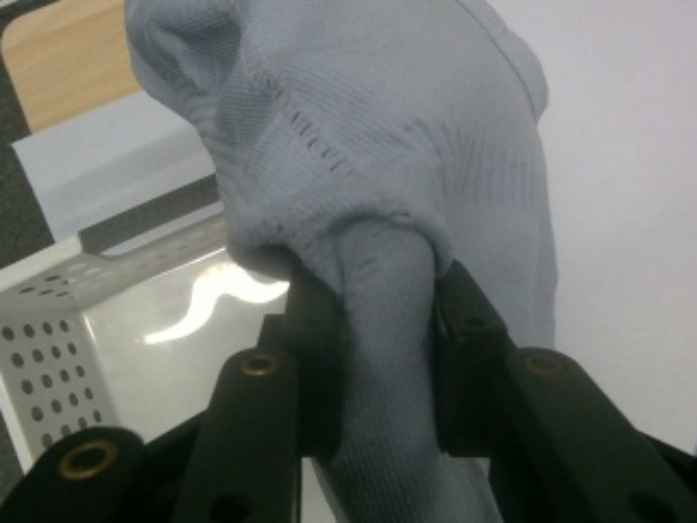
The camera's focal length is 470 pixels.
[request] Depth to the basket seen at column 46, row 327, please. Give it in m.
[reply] Estimated at 0.272 m.
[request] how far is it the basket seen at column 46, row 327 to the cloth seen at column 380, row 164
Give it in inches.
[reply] I'd say 10.4 in.
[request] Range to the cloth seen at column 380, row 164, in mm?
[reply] The cloth seen at column 380, row 164 sits about 92 mm away.
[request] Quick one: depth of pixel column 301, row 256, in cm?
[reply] Roughly 9.3 cm from the viewpoint.
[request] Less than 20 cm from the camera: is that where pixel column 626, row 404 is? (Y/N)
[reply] N.
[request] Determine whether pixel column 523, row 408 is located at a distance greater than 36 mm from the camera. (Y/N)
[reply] Y.
